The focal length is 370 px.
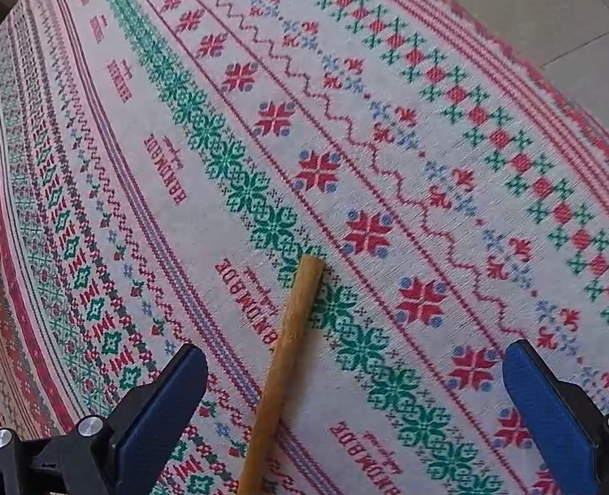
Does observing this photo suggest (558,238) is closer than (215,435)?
Yes

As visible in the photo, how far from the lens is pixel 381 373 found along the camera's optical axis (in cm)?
11.5

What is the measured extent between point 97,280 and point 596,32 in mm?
609

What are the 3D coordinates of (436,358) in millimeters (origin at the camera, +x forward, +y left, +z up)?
(110, -42, -36)

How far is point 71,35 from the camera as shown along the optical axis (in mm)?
199

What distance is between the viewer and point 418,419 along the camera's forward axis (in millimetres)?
110

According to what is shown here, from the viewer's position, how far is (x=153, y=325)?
14.3 cm

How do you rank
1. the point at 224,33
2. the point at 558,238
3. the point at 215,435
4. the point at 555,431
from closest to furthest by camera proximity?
the point at 555,431
the point at 558,238
the point at 215,435
the point at 224,33

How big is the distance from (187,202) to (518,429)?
150mm

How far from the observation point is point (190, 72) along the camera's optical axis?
0.505ft

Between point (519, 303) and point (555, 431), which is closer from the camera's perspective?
point (555, 431)

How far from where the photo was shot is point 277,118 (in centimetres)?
13.7

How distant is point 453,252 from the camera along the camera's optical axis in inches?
4.44

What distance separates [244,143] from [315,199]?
0.04 meters

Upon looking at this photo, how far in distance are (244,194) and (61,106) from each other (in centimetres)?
15.7

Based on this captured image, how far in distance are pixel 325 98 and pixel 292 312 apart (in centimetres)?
7.9

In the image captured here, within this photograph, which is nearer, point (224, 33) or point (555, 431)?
point (555, 431)

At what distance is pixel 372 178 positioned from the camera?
12.3cm

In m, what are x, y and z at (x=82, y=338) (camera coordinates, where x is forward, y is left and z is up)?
(0.155, 0.111, -0.044)

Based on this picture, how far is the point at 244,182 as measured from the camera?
13.8 cm

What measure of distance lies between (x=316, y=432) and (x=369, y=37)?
0.15 meters

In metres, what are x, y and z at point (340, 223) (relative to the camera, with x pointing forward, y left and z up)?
(0.125, -0.012, 0.008)

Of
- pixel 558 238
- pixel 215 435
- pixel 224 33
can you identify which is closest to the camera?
pixel 558 238
